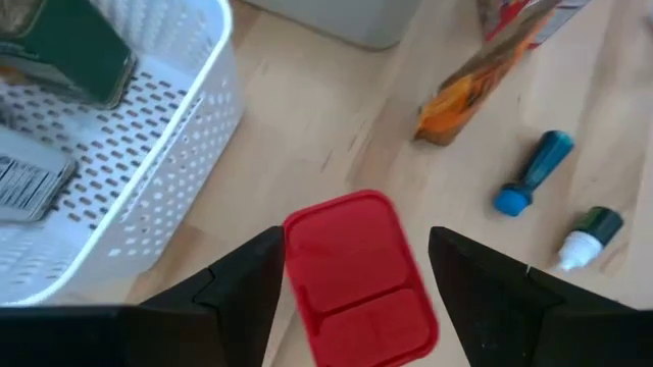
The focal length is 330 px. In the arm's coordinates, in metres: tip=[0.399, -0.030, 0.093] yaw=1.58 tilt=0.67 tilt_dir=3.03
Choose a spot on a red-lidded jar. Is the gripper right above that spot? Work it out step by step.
Red-lidded jar: pixel (356, 277)
Where the gripper would land: (353, 249)
Error right in the picture ≈ 0.001 m
Error up in the picture ≈ -0.010 m
Picture right, in the arm's axes = (cos(yaw), sin(yaw)) = (cos(1.58), sin(1.58)) = (-0.009, 1.000)
Picture up, in the arm's axes = (-sin(yaw), cos(yaw)) = (-1.000, -0.009)
Move = error right × picture right + error up × picture up = 0.001 × (-0.009, 1.000) + (-0.010) × (-1.000, -0.009) = (0.010, 0.001) m
New position = tip + move = (0.399, -0.030) + (0.010, 0.001) = (0.409, -0.029) m
Distance to move = √(0.010² + 0.001²) = 0.010 m
Lined up (within 0.02 m)? 0.010 < 0.02, so yes
